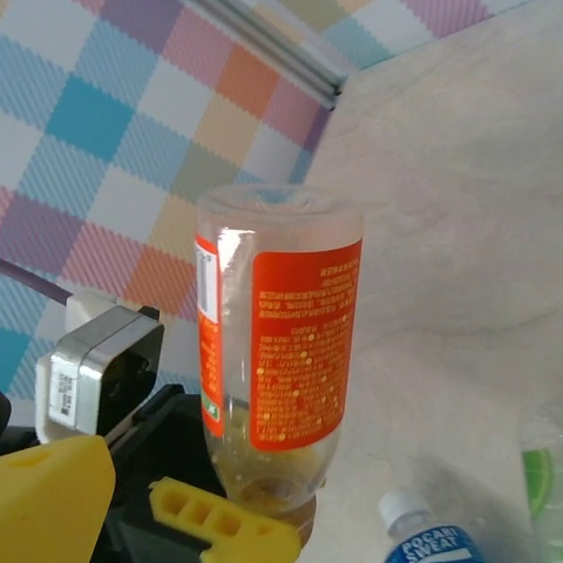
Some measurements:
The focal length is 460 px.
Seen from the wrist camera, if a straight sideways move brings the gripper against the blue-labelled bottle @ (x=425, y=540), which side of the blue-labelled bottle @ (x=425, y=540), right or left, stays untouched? Right.
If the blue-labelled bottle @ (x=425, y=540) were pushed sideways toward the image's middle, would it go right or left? Left.
